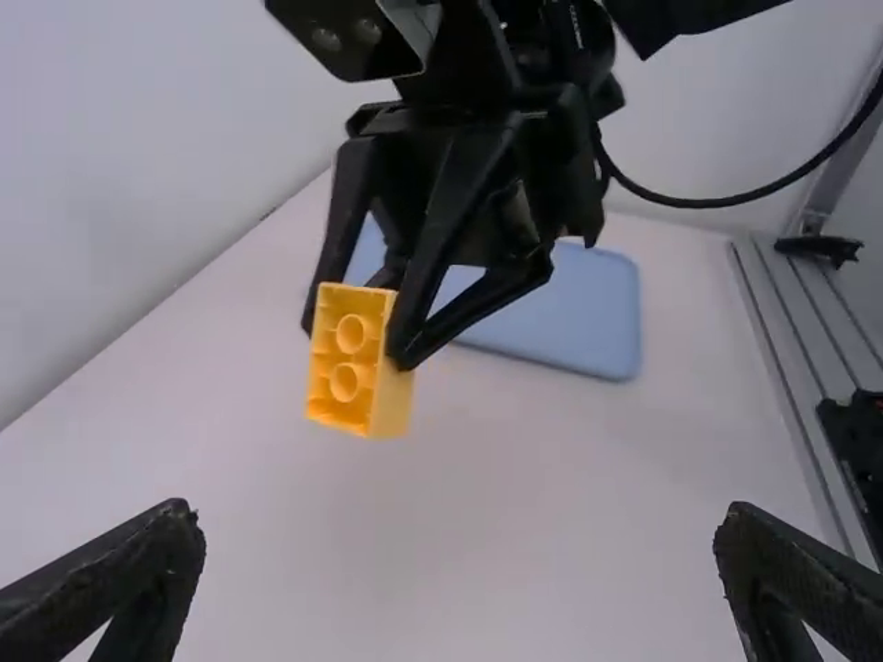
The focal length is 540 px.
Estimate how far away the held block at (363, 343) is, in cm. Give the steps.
Physical size ≈ 4.7 cm
Edge pixels: (355, 435), (368, 288)
Apparent size = sqrt((368 - 355)^2 + (435 - 288)^2) = 148 px
Distance = focal length * physical size / apparent size = 540 * 4.7 / 148 = 17.1 cm
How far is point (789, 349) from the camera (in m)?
0.590
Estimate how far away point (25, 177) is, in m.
0.437
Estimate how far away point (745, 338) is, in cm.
65.1
